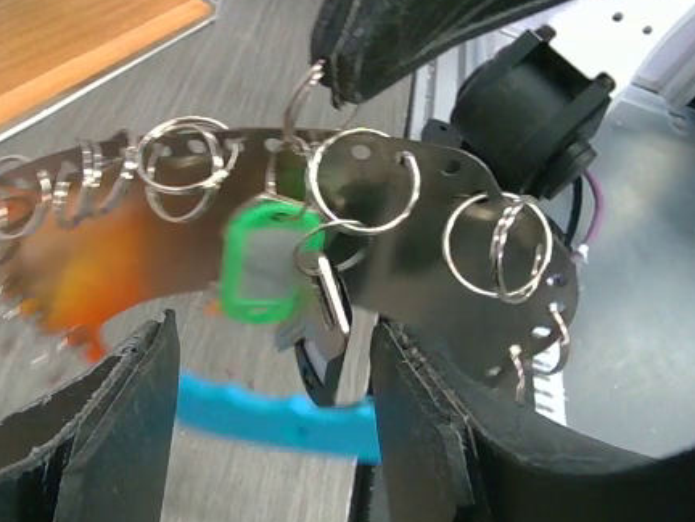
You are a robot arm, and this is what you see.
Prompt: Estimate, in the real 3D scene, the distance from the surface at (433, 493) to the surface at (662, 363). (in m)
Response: The distance from the surface at (433, 493) to the surface at (662, 363) is 0.444 metres.

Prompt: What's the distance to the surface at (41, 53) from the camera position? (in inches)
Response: The camera is separated from the surface at (41, 53) by 17.1 inches.

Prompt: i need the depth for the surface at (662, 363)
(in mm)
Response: In this image, the depth of the surface at (662, 363) is roughly 486 millimetres.

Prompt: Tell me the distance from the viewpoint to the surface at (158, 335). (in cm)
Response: From the viewpoint of this photo, the surface at (158, 335) is 13.2 centimetres away.

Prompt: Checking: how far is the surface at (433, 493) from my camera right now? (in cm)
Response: Along the camera's viewing axis, the surface at (433, 493) is 10.1 centimetres out.

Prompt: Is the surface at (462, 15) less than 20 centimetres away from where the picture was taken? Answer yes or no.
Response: Yes

